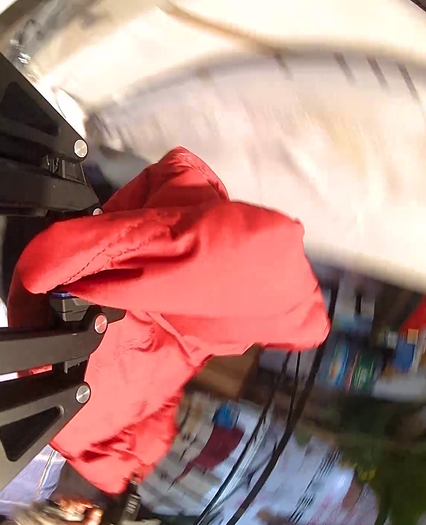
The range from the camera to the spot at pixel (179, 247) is 8.1 cm.
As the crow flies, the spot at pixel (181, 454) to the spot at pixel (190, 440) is 13.6 cm.
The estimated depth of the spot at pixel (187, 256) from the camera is 8.2 cm.
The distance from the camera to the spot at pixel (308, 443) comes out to 148.9 cm.
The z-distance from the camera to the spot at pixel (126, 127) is 26.1 cm.
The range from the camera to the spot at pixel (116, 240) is 7.4 cm.
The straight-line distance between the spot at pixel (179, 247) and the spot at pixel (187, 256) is 0.4 cm.
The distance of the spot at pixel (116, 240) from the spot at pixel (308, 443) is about 239.0 cm.
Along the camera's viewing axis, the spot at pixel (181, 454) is 111.8 cm out.
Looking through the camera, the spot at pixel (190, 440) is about 116.1 cm away.
